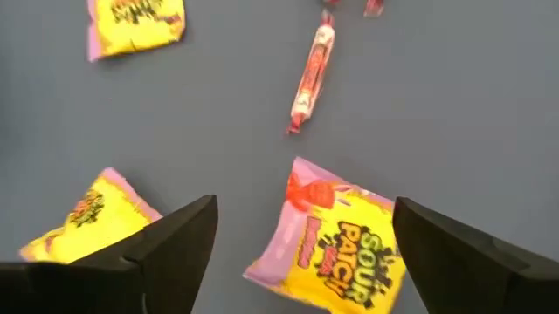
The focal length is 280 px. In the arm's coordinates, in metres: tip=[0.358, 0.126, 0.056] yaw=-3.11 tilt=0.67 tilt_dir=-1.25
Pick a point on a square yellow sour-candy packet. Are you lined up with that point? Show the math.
Square yellow sour-candy packet: at (336, 240)
Where the gripper would land if it went straight down: (317, 213)
Offset right in the picture ≈ 0.009 m
Offset up in the picture ≈ -0.013 m
Picture right, in the arm's axes = (cos(yaw), sin(yaw)) = (cos(-3.11), sin(-3.11)) = (-1.000, -0.032)
Picture up, in the arm's axes = (-sin(yaw), cos(yaw)) = (0.032, -1.000)
Move = offset right · picture right + offset up · picture up = 0.009 · (-1.000, -0.032) + (-0.013) · (0.032, -1.000) = (-0.009, 0.013) m
Goal = tip + move = (0.358, 0.126) + (-0.009, 0.013) = (0.349, 0.139) m
Distance to move = √((-0.009)² + 0.013²) = 0.016 m
Lined up (within 0.02 m)? 0.016 < 0.02, so yes
